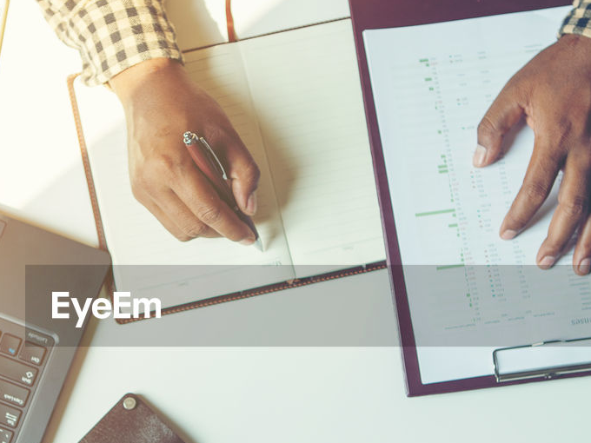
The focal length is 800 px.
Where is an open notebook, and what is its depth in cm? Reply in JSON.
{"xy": [288, 155], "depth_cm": 67.7}
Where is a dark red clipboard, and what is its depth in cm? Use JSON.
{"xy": [467, 4], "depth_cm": 68.0}
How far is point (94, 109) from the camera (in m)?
0.697
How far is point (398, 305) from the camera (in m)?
0.657
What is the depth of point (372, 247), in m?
0.671
